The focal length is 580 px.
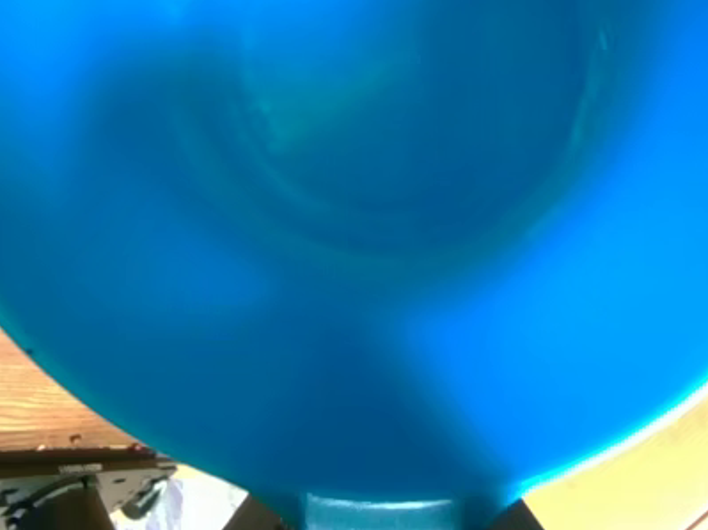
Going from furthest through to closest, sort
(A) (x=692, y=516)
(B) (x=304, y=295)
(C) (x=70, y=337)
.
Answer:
(A) (x=692, y=516) > (B) (x=304, y=295) > (C) (x=70, y=337)

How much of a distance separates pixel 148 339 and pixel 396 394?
0.109 ft

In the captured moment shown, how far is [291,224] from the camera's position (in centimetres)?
9.3

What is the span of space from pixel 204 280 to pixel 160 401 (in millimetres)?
19

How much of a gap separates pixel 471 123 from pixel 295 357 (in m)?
0.044

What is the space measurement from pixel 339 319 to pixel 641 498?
831 mm

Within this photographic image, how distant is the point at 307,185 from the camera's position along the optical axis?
0.307ft

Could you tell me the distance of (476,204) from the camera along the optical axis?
9.0cm

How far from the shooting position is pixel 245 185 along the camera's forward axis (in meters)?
0.091

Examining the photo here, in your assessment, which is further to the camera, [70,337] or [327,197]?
[327,197]

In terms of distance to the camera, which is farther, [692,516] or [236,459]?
[692,516]

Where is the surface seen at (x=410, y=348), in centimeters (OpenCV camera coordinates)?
(0.9, 1.2, 8.5)

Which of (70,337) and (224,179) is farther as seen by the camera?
(224,179)

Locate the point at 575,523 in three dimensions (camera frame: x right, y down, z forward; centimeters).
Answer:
(30.8, 36.0, 78.0)

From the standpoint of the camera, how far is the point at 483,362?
8.0cm

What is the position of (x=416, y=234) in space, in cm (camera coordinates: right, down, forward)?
(1.0, -0.5, 9.3)

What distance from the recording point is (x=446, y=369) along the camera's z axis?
3.21 inches

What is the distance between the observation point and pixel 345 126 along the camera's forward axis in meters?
0.092

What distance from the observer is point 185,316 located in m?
0.079

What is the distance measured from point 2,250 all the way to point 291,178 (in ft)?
0.137

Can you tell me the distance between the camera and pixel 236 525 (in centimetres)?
6.5

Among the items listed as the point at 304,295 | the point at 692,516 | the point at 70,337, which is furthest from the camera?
the point at 692,516

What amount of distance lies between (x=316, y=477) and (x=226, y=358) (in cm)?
2.0
